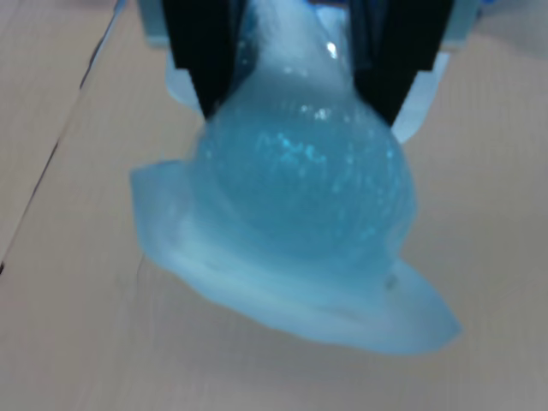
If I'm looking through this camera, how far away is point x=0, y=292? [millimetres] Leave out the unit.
276
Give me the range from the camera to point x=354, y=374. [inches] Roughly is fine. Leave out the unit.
10
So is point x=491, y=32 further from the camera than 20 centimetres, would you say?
Yes.
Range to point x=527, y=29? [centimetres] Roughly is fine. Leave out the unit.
41
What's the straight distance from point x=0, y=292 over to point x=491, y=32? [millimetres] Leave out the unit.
373
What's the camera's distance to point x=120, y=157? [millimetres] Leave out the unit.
327
